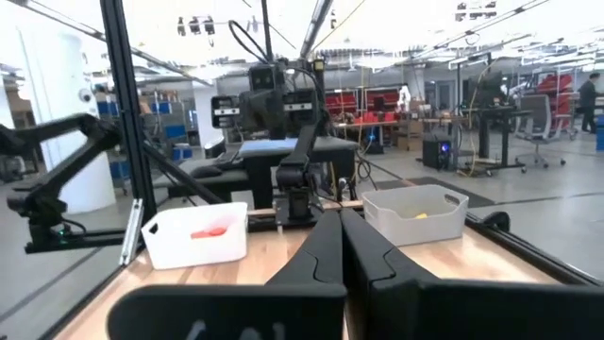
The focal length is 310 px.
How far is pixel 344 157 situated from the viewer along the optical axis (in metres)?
1.201

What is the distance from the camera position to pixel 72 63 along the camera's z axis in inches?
139.93

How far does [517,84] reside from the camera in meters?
4.600

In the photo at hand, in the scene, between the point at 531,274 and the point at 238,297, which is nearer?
the point at 238,297

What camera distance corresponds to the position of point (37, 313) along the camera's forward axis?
2.013 metres

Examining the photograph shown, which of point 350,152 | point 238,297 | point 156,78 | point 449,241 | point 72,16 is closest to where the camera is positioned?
point 238,297

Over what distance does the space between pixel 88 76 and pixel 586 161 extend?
7.055 meters

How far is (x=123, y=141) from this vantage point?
685 millimetres

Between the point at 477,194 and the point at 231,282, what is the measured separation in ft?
12.060

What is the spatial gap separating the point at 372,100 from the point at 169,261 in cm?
472.2

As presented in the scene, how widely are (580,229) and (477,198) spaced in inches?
40.24

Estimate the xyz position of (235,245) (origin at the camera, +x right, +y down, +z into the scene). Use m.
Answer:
(-0.138, 0.142, 0.596)

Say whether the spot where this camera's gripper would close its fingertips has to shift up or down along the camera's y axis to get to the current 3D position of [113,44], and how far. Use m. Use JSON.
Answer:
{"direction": "up", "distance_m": 0.287}

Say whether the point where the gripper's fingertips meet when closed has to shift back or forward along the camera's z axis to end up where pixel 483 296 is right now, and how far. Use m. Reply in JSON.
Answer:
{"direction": "back", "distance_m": 0.074}

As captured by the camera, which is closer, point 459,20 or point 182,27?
point 182,27

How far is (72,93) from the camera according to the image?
356.5 centimetres

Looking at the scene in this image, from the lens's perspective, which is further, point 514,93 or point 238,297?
point 514,93

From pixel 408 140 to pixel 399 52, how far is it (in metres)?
1.394

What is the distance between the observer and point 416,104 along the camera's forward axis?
4.867 m

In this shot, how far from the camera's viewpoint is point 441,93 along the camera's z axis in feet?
15.786

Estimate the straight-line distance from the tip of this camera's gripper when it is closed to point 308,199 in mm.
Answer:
646

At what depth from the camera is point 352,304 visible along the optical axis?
80 millimetres

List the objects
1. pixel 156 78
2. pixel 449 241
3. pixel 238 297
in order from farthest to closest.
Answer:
pixel 156 78 > pixel 449 241 > pixel 238 297

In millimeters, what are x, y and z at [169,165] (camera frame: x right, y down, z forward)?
(-322, -14, 721)

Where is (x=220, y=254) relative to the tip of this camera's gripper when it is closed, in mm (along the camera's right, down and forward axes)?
(-177, 141, 484)

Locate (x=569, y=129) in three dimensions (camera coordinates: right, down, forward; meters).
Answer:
(4.079, -0.650, 4.714)

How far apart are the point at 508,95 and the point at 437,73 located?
1041 millimetres
